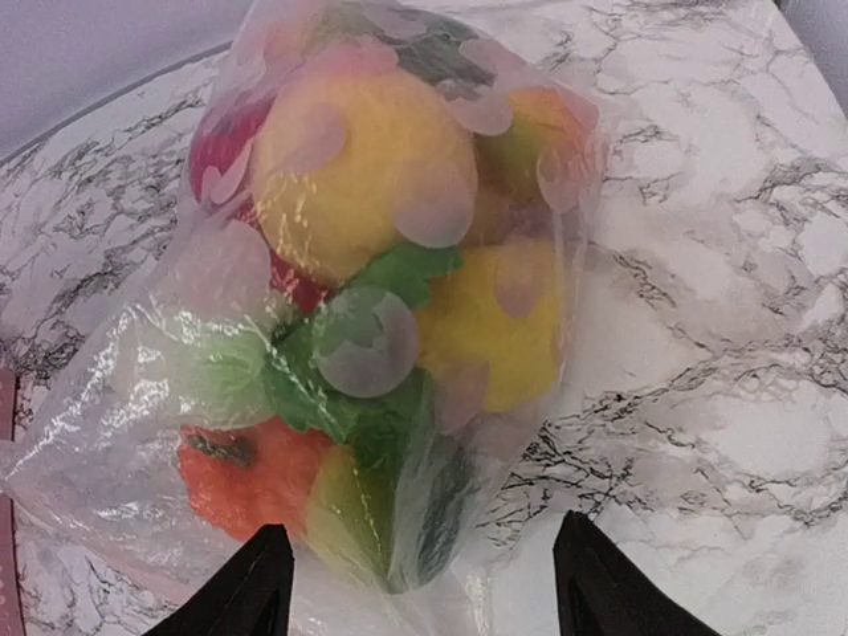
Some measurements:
As seen in this image, should the gripper go down or up to line up with the bag near x=334, y=158? Return JSON.
Answer: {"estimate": "up"}
Would you say the yellow fruit near x=325, y=217 is to the right of my fingertips? Return JSON.
Answer: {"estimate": false}
Is the bag near x=334, y=158 left or right of the fingertips from this viewpoint? Return JSON.
Answer: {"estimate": "left"}
